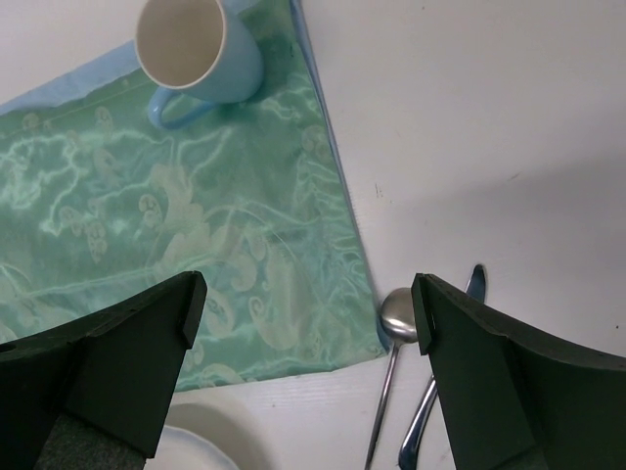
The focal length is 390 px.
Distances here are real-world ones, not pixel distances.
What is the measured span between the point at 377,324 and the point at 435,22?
0.926 ft

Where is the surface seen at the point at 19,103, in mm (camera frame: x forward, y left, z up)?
(461, 368, 156)

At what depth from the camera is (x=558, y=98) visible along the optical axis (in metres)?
0.324

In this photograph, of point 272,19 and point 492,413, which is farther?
point 272,19

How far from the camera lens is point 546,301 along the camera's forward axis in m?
0.341

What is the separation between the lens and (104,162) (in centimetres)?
43.4

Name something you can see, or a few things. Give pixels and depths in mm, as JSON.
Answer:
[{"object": "blue mug", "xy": [197, 49], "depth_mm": 348}, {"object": "spoon", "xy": [396, 312], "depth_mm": 368}, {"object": "dinner table", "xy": [469, 117], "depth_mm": 343}]

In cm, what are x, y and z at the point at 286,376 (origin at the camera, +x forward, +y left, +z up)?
(40.1, 3.7, -15.1)

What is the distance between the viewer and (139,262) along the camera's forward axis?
17.15 inches

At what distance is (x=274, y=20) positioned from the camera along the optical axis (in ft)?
1.223

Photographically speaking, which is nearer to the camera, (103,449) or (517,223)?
(103,449)

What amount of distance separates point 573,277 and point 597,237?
0.039 metres

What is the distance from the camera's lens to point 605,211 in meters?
0.323

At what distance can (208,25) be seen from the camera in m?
0.337

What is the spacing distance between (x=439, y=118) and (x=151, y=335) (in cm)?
31.6

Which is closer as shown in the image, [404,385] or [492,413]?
[492,413]

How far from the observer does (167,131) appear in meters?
0.412

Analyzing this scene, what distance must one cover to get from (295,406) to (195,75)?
0.347 metres
